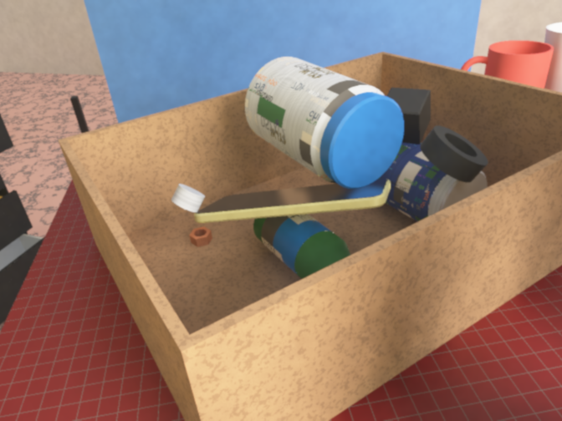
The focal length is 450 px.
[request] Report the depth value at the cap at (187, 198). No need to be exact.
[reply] 37 cm
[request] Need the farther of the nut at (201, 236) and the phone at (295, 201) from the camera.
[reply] the nut
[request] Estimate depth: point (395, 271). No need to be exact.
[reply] 26 cm
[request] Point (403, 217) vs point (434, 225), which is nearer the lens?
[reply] point (434, 225)
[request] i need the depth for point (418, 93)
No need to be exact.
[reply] 44 cm
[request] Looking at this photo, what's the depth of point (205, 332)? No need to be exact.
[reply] 20 cm
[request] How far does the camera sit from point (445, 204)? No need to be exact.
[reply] 41 cm
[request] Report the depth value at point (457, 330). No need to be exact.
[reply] 34 cm
